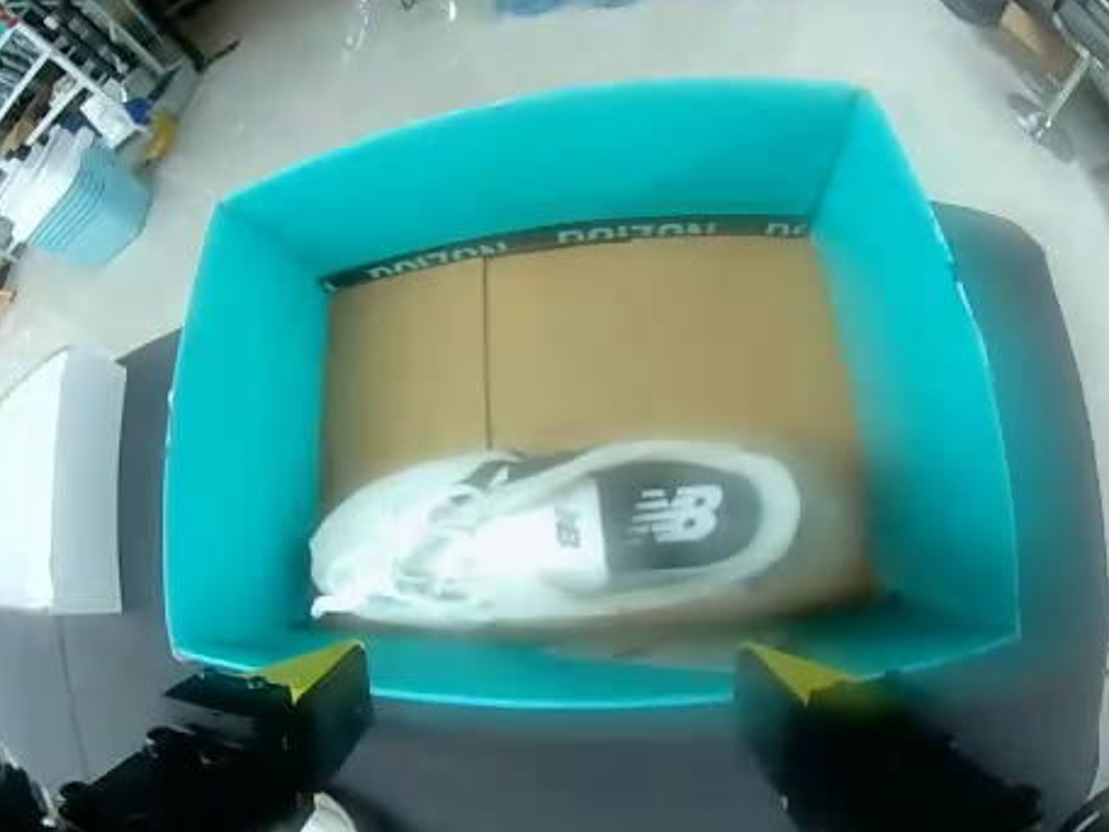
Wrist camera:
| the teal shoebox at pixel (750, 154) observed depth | 254 millimeters |
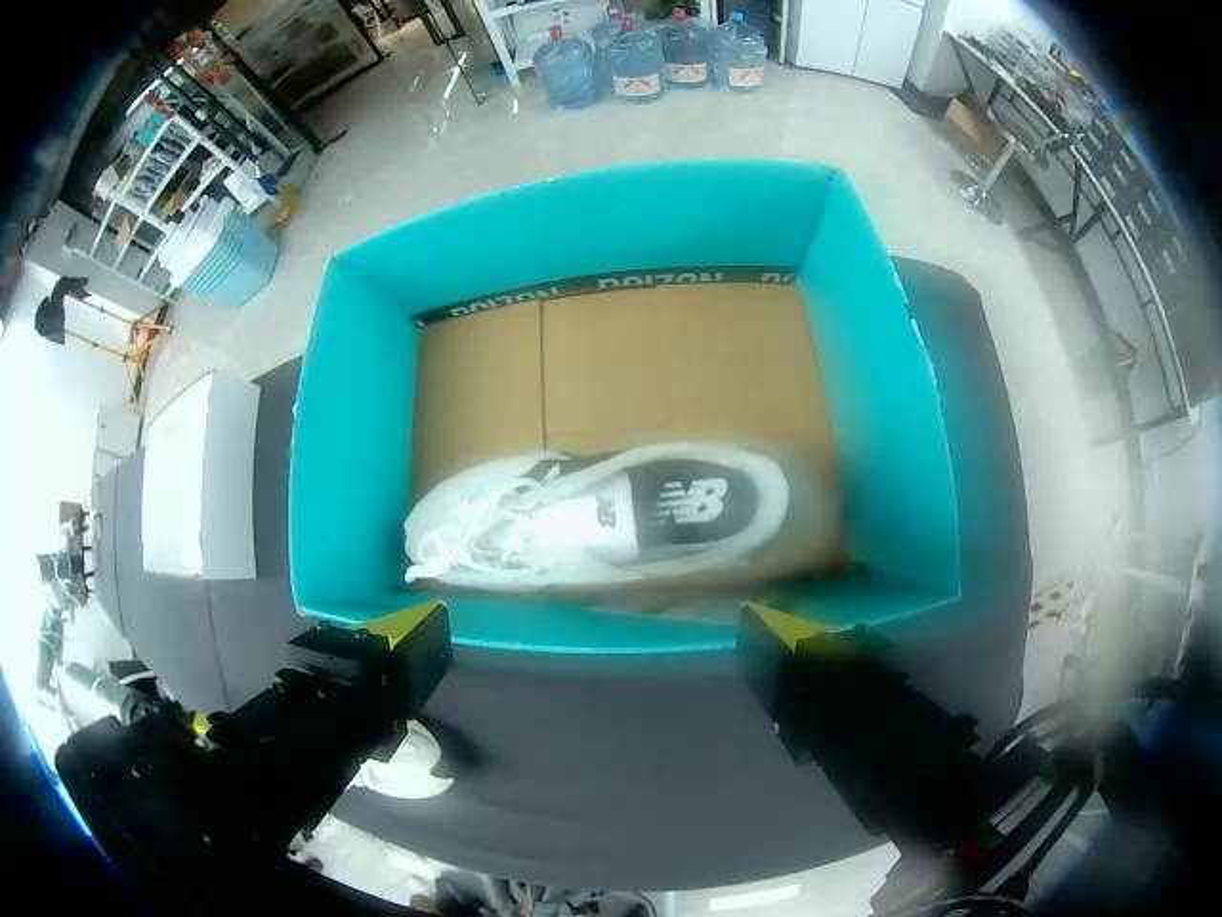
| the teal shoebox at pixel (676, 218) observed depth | 261 millimeters |
